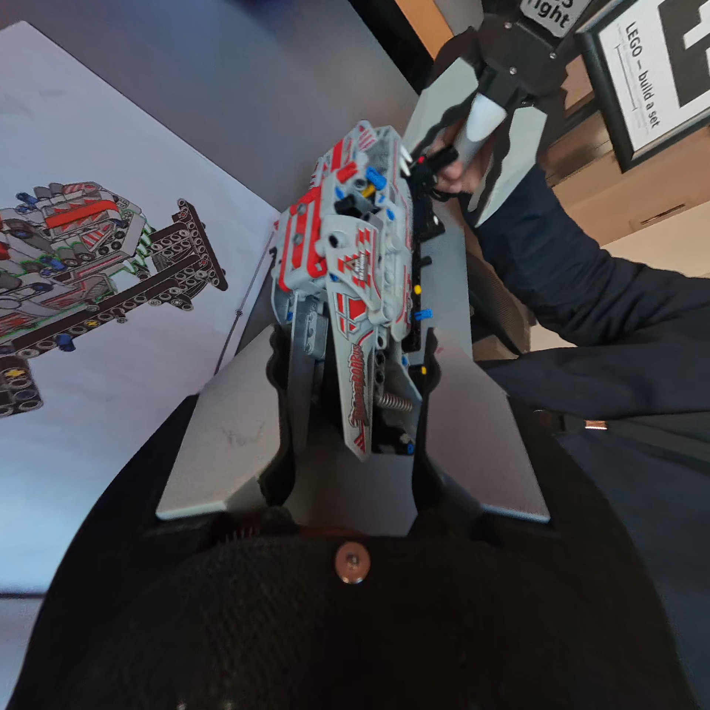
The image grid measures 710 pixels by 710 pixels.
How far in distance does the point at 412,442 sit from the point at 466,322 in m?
0.219

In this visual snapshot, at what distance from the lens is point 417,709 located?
3.7 centimetres

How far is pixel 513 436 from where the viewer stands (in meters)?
0.077

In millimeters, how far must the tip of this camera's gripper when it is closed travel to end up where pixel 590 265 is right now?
389

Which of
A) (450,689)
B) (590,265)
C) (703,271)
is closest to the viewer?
(450,689)

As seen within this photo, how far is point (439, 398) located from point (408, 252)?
0.074 m

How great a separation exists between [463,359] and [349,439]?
0.052 m

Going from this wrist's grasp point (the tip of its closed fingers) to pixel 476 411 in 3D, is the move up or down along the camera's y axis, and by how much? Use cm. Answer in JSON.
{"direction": "down", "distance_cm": 3.1}

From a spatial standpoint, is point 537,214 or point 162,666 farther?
point 537,214

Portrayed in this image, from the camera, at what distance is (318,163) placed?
0.537 ft

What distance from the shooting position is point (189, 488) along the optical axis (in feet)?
0.214

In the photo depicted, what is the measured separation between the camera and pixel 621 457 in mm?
265

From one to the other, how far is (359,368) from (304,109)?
23.8 cm

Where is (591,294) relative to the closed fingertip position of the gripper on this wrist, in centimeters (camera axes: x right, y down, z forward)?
(30.8, -6.4, 23.5)

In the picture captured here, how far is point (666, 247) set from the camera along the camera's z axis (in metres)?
2.172

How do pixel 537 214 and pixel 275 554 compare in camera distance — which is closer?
pixel 275 554

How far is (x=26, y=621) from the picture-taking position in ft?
0.256

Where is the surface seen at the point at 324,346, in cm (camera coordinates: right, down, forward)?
(-1.3, -0.4, 12.9)

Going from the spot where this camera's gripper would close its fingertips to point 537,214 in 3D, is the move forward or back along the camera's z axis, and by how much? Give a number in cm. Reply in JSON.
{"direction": "forward", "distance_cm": 19.0}

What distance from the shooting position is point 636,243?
7.730 ft

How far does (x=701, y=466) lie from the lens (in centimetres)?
24.0

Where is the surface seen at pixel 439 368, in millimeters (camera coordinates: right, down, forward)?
(29, 4, 102)

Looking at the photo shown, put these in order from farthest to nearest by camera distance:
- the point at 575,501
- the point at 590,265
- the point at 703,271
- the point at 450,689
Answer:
the point at 703,271
the point at 590,265
the point at 575,501
the point at 450,689

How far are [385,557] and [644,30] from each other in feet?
2.527

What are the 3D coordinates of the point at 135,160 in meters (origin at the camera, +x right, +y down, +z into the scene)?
(-0.102, -0.090, 0.138)

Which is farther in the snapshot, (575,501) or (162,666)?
(575,501)

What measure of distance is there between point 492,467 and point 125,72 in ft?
0.768
